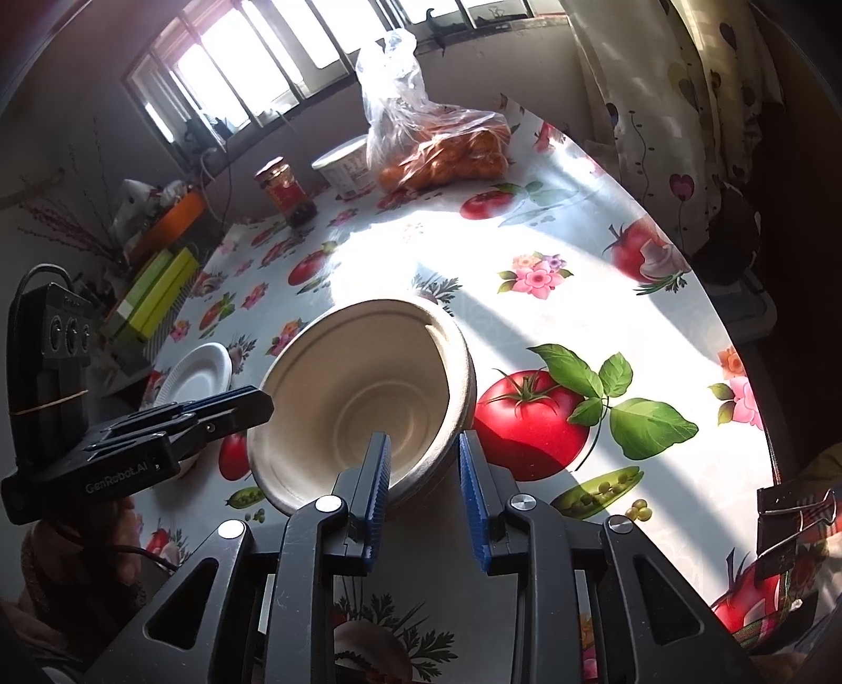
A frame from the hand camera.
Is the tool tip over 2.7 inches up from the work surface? no
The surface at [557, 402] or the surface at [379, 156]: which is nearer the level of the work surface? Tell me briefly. It's the surface at [557, 402].
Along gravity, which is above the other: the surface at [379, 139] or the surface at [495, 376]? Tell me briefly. It's the surface at [379, 139].
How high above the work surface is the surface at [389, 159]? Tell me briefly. Its height is 2 inches.
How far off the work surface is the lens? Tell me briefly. The camera is at 7 inches.
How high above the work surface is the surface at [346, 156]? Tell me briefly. Its height is 3 inches.
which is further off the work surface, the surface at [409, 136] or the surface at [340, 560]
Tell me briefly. It's the surface at [340, 560].
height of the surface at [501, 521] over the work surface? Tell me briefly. It's 3 inches up.
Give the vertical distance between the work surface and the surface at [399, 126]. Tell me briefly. Its height is 4 inches.
